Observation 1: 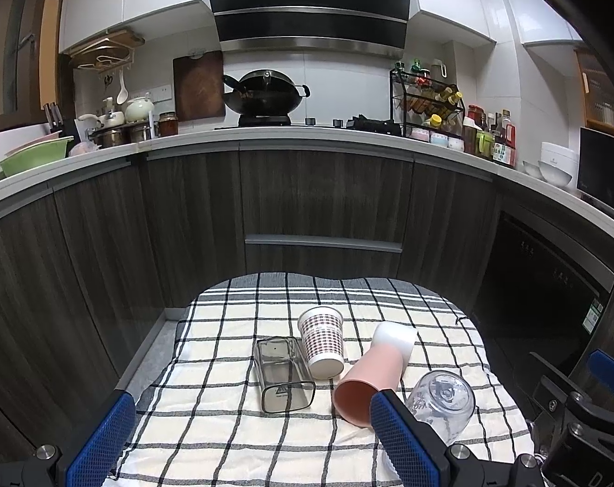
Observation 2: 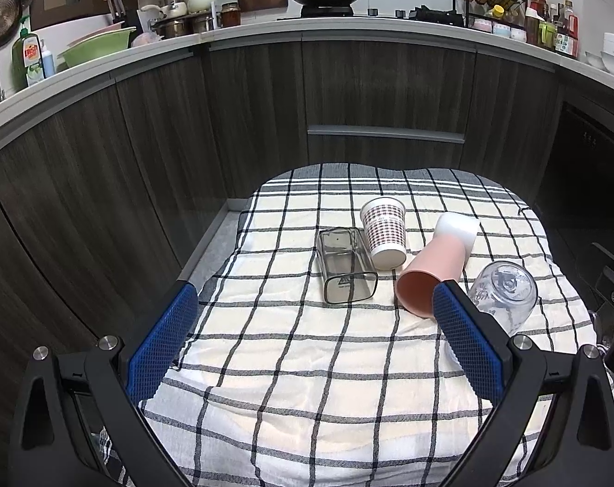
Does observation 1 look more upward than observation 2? yes
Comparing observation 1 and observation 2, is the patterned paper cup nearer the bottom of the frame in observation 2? no
